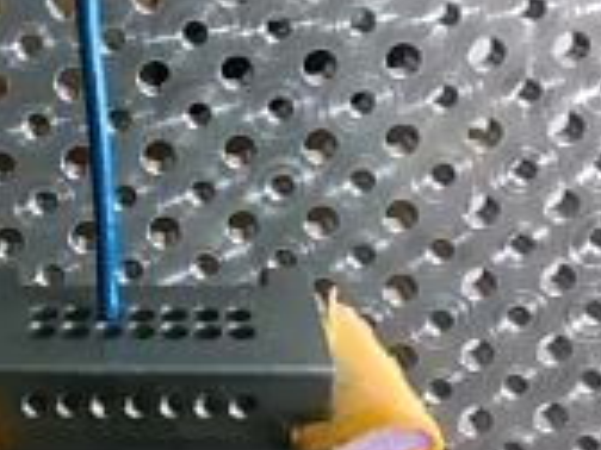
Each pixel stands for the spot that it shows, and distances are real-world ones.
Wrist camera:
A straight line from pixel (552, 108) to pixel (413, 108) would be 34mm long.
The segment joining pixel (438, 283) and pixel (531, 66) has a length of 60mm.
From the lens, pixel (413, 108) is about 271mm away.
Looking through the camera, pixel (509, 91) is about 274mm away.
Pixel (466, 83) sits 271mm from the camera.
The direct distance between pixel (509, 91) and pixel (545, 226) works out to 38mm.
